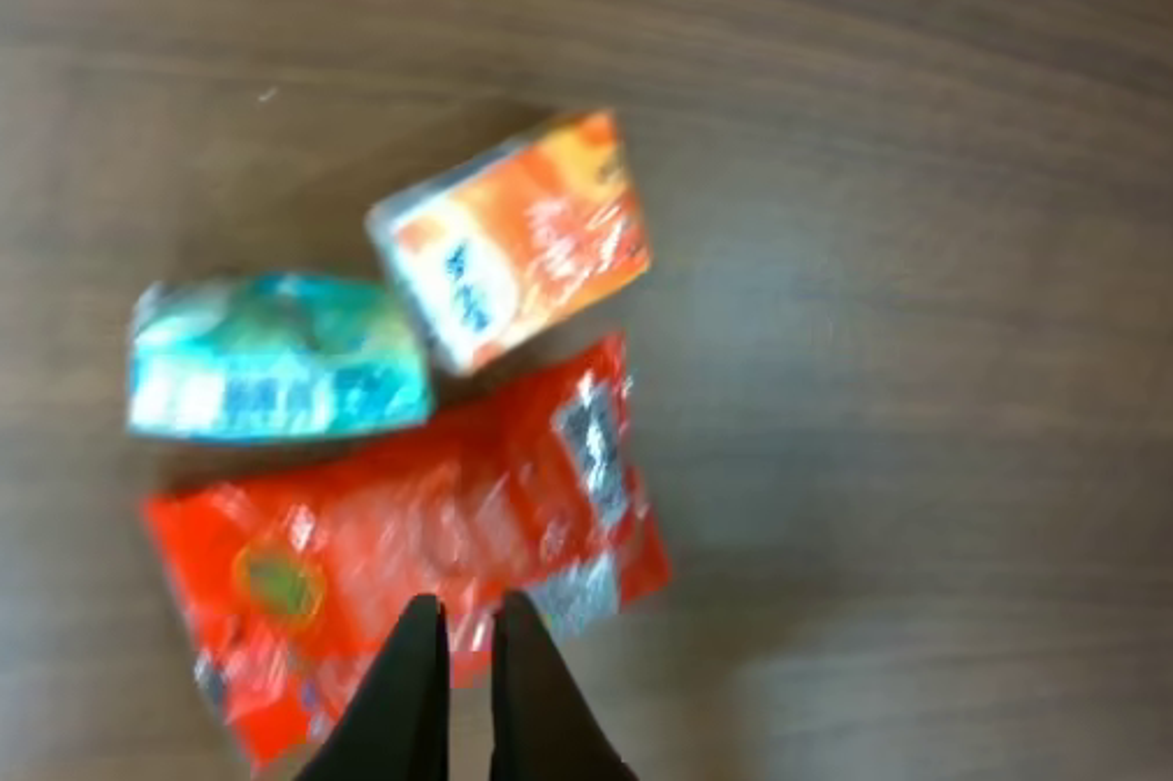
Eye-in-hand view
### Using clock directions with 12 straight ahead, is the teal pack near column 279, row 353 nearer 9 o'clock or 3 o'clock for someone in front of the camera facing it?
3 o'clock

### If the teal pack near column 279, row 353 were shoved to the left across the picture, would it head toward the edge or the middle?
the edge

